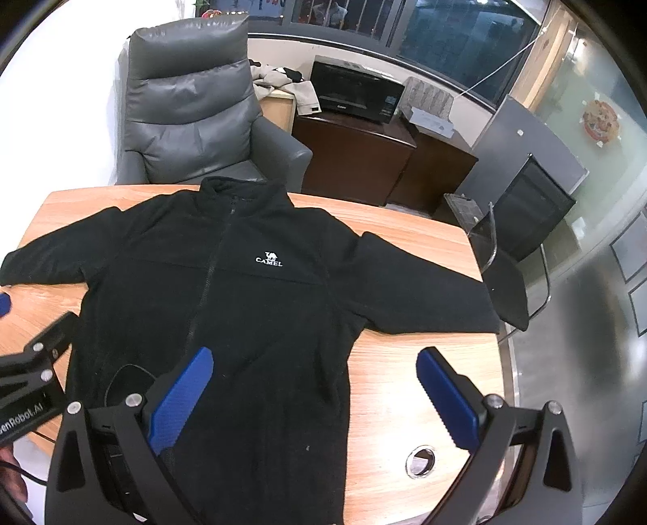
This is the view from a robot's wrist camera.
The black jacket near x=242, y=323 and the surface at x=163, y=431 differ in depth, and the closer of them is the surface at x=163, y=431.
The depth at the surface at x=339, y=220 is 49.0 cm.
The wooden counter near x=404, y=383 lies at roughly 34.9 cm from the camera.
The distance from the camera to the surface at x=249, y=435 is 27.3 cm.
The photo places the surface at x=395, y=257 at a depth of 46.7 cm.
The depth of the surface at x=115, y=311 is 31.7 cm.
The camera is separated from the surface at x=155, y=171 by 78.4 cm.
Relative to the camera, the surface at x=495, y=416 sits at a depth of 5.5 cm.
